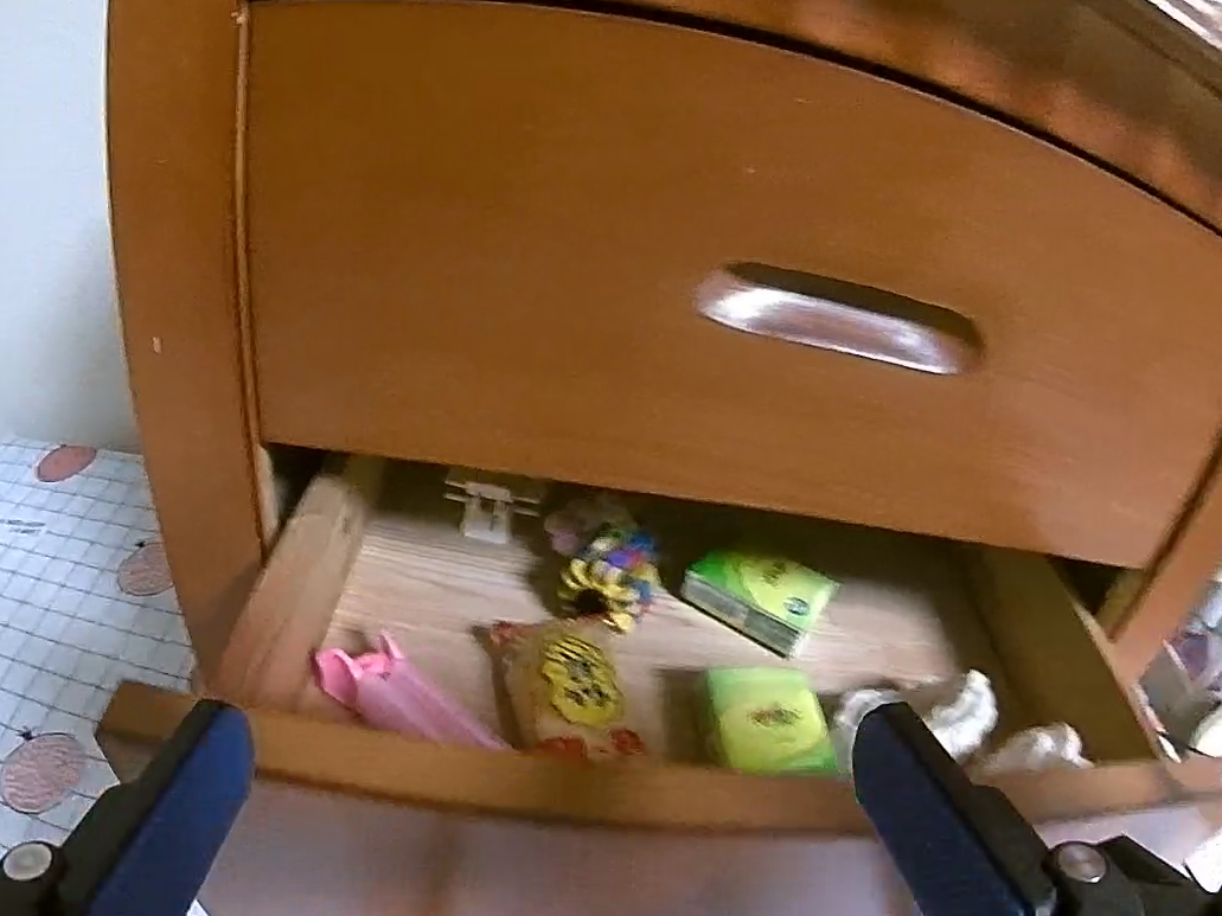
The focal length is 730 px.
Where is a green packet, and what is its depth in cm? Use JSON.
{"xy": [773, 599], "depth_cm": 32.8}
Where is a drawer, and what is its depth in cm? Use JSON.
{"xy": [516, 224], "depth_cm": 19.4}
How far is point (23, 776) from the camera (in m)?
0.375
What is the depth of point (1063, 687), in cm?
28.1
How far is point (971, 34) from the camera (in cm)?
14.5
